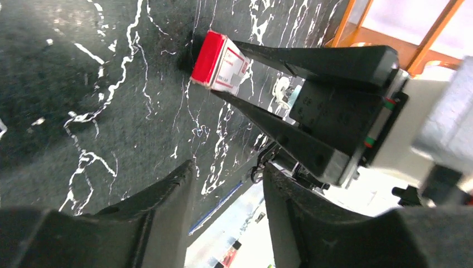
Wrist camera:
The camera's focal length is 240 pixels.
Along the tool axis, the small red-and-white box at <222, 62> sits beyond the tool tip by 7 centimeters.
